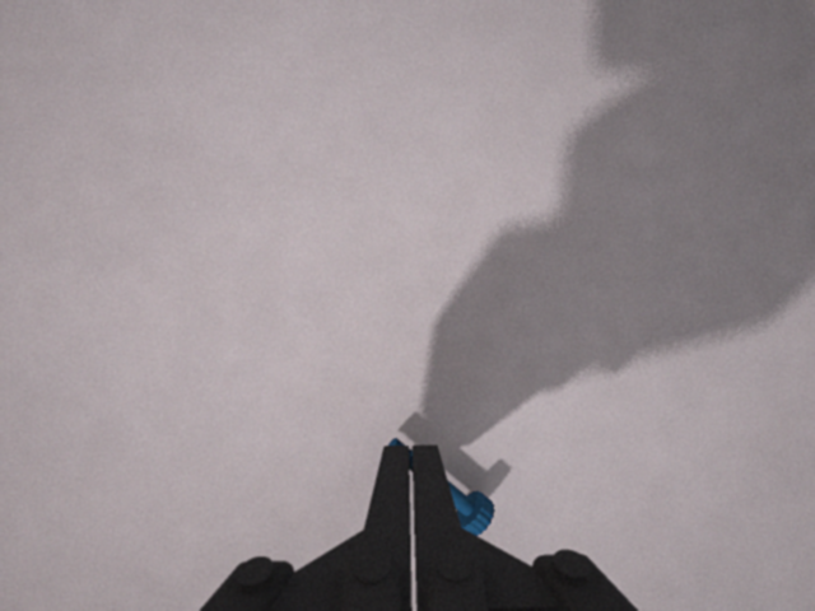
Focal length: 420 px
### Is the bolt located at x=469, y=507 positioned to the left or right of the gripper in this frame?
Right

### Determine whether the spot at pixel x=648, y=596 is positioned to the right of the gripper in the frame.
Yes

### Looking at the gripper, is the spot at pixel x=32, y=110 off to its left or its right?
Left

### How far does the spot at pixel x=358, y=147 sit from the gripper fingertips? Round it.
8 cm

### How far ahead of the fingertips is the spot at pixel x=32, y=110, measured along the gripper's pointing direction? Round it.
2 cm

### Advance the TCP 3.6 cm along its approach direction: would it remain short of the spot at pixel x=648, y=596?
No

